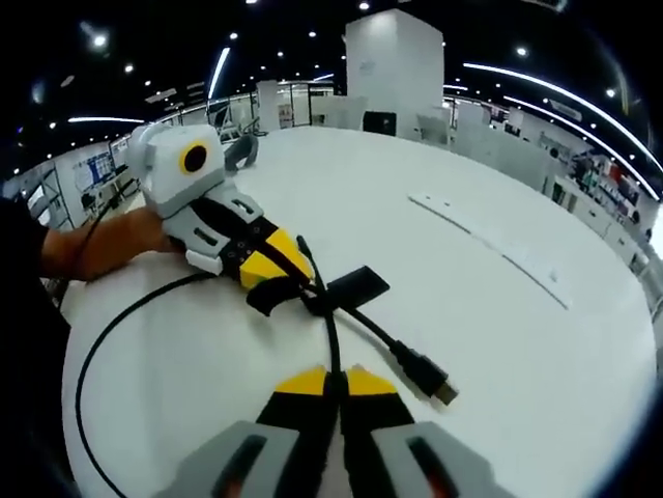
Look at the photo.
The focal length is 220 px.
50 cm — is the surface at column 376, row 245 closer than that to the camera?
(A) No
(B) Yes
(B) Yes

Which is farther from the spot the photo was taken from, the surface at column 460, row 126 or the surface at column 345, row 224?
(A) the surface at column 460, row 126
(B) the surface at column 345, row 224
(A) the surface at column 460, row 126

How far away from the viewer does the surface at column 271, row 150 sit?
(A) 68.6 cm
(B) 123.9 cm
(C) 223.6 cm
(A) 68.6 cm

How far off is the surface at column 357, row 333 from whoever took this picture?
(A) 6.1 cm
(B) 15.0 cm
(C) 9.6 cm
(B) 15.0 cm

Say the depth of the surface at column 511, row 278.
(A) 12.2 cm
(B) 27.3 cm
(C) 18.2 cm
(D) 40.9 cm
(C) 18.2 cm

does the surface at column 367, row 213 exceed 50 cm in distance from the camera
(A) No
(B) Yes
(A) No

